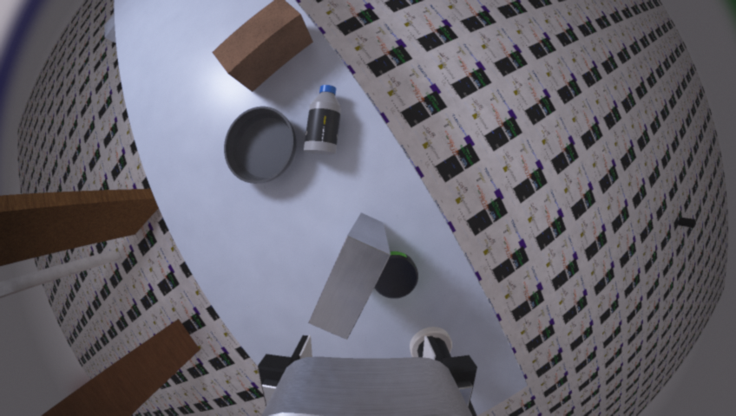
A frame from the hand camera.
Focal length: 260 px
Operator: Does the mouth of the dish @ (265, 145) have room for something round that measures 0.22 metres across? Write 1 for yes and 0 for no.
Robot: 0
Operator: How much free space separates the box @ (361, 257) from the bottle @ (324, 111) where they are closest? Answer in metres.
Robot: 0.11
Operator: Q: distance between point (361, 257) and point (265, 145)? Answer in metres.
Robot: 0.35
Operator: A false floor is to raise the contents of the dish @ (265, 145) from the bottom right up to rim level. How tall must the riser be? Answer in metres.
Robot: 0.04
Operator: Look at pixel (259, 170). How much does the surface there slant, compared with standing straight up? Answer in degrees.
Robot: 90
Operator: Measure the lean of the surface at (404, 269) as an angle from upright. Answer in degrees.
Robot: 90
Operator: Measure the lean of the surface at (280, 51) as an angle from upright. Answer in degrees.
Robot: 0
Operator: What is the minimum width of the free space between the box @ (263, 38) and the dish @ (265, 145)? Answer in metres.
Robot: 0.06
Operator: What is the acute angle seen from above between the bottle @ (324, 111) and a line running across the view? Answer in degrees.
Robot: 84
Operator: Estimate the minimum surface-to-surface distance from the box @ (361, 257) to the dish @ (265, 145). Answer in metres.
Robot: 0.15
